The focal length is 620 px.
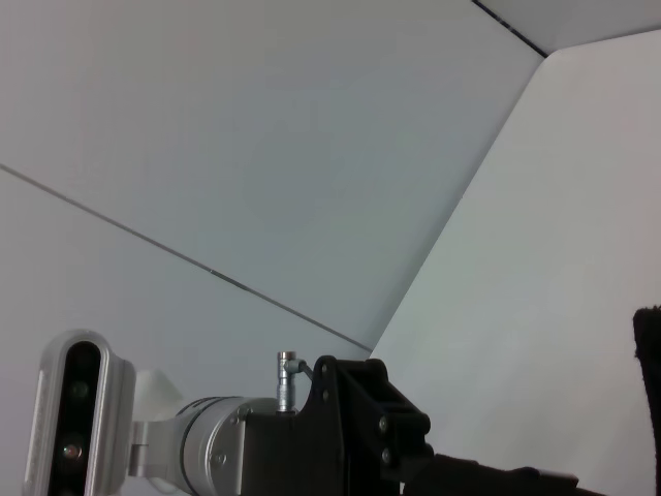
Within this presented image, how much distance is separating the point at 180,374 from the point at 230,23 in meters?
0.381

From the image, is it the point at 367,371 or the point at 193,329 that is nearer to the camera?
the point at 367,371

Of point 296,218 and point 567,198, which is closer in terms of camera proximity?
point 567,198

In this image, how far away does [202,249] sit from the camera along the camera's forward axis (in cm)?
68.3

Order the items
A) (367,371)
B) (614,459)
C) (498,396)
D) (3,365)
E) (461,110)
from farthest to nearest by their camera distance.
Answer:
(461,110)
(3,365)
(498,396)
(614,459)
(367,371)

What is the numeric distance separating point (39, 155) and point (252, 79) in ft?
0.742

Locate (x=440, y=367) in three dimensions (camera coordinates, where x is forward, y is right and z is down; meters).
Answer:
(0.605, 0.099, 0.114)

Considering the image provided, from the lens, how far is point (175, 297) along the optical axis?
68.2 centimetres

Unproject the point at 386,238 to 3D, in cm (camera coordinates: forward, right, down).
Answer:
(74.1, 5.8, -1.3)

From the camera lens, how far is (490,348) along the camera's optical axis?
21.80 inches

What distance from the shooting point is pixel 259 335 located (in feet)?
2.357

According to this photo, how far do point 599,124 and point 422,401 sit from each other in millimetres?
306

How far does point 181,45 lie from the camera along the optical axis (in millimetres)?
643

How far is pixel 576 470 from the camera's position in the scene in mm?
417

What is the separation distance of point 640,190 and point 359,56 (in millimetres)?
341

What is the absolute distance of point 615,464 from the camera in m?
0.394

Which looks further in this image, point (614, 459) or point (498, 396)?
point (498, 396)

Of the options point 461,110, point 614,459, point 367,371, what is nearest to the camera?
point 367,371

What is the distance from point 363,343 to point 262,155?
0.255 metres

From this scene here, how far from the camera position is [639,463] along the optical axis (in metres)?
0.378

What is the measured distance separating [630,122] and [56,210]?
546 millimetres

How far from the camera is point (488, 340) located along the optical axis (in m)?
0.562

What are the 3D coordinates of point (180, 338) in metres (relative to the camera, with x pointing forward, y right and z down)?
(0.692, -0.173, 0.098)
